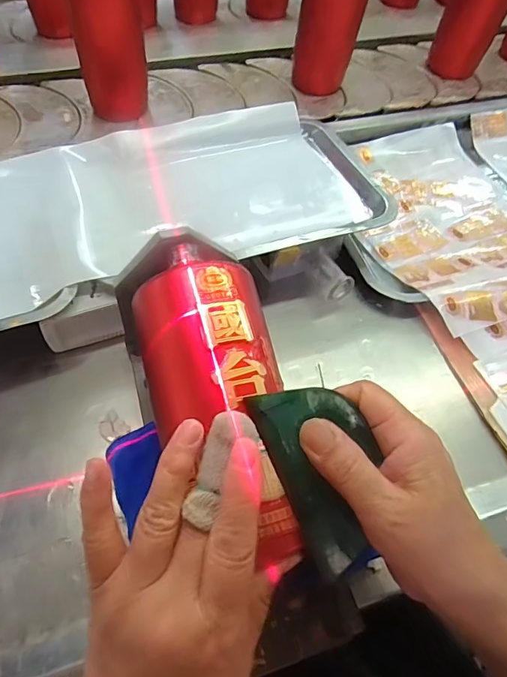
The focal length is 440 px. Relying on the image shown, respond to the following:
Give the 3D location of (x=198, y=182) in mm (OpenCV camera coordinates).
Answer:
(-59, -166, 449)

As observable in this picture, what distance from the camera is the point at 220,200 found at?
44.3 centimetres

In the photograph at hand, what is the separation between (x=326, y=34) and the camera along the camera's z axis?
54.7cm

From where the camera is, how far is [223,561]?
19.7 cm

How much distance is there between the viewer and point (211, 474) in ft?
0.710

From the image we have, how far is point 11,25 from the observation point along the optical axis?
0.655 m

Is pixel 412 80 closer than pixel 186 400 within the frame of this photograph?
No

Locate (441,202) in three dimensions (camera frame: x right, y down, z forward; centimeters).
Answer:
(22.5, -16.5, 53.2)

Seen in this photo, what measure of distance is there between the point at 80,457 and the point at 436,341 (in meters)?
0.330

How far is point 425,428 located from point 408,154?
455 mm

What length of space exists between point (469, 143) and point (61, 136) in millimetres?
543

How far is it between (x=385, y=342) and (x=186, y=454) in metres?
0.263

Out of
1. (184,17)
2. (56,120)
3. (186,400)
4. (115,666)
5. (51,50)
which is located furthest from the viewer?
(184,17)

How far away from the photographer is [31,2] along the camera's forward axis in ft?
1.975

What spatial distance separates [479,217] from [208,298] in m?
0.409

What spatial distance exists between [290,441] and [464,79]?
0.697 metres

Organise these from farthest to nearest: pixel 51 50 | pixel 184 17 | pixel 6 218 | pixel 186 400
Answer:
pixel 184 17 > pixel 51 50 > pixel 6 218 > pixel 186 400

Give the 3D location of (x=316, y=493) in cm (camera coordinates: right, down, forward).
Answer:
(3.2, 8.0, 24.0)

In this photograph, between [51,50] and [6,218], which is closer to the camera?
[6,218]

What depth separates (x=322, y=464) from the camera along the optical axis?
23.4 cm

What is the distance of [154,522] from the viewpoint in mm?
208

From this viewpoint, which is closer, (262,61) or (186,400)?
(186,400)

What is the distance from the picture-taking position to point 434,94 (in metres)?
0.625
